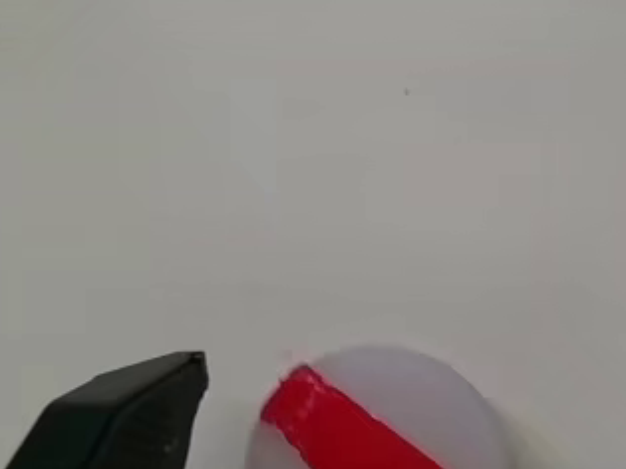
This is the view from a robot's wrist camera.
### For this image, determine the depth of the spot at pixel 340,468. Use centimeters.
Roughly 10.2 centimeters.

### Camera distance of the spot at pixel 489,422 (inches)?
Roughly 4.2 inches.

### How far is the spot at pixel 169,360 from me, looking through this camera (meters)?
Roughly 0.093 meters.

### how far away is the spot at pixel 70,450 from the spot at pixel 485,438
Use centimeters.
Roughly 5.8 centimeters.

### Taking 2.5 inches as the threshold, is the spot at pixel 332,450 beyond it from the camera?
Yes.

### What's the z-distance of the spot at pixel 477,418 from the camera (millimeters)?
Roughly 107 millimeters.

